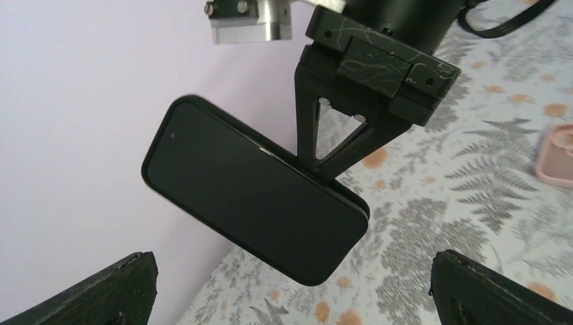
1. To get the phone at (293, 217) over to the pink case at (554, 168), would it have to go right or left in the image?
right
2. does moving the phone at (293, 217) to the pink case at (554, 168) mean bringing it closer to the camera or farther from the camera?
farther
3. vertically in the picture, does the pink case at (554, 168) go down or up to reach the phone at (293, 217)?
down
